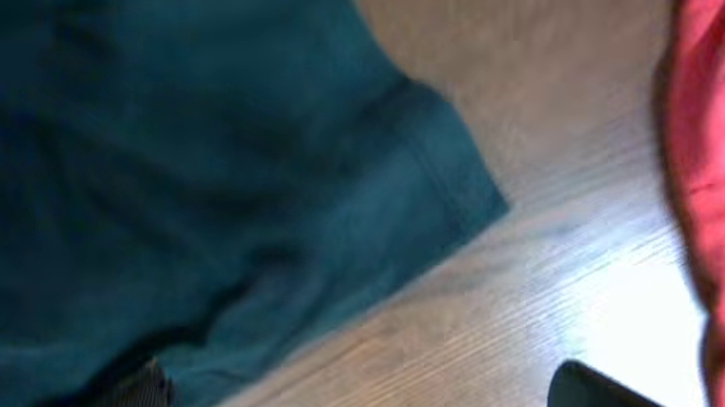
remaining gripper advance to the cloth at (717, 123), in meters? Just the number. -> 0.096
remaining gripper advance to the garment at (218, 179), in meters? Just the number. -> 0.116
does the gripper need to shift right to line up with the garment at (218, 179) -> No
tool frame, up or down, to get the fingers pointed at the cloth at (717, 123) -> up
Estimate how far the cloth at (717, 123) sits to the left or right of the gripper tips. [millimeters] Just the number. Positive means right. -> 143
